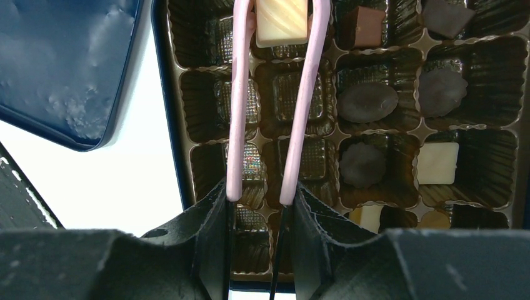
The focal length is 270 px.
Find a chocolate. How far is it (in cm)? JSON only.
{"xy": [367, 102], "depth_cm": 15.7}
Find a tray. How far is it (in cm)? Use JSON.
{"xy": [479, 202], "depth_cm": 14.5}
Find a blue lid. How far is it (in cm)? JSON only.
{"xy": [67, 37], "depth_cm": 20.9}
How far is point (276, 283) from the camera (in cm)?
15.4
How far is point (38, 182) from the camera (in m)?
0.248
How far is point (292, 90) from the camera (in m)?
0.180
